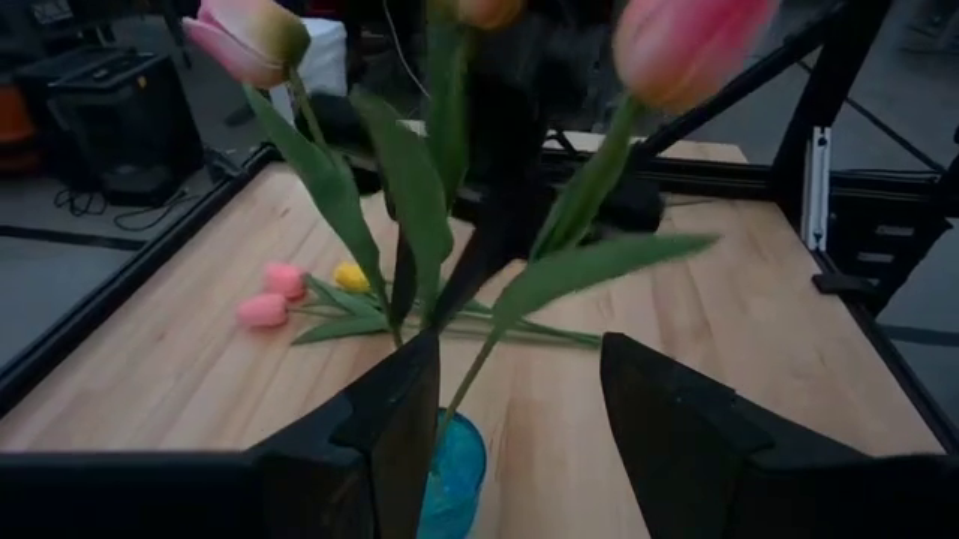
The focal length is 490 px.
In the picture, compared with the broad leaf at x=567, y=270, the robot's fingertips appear lower.
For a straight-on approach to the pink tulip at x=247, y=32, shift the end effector 4.3 in to the left and 3.2 in up.
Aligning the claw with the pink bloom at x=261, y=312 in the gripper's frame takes 8.4 in to the left and 5.1 in down.
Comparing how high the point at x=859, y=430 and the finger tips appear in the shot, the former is lower.
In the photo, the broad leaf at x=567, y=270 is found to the right of the gripper.
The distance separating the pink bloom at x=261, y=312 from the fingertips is 15.6 in.
